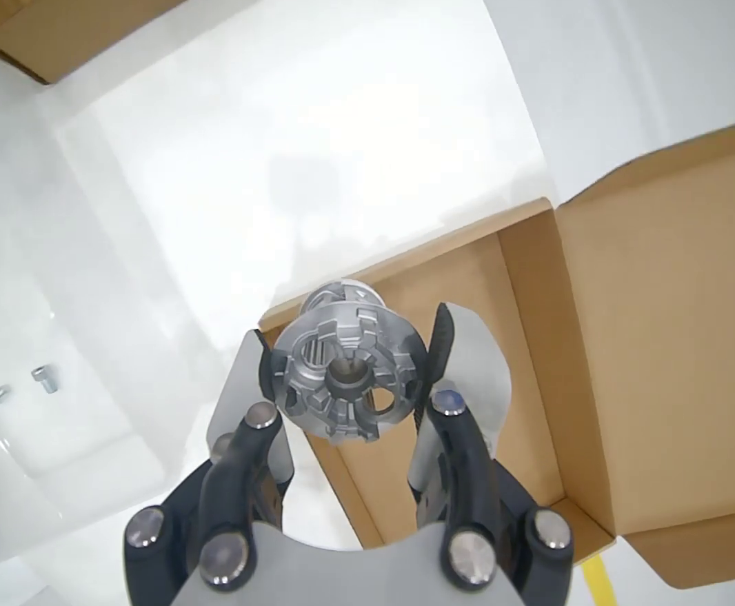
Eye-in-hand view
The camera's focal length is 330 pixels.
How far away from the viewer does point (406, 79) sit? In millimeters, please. 259
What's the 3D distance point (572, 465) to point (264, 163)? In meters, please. 0.387
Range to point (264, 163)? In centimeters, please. 25.3
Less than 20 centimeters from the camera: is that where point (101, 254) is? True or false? false
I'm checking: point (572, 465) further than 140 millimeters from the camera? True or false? true
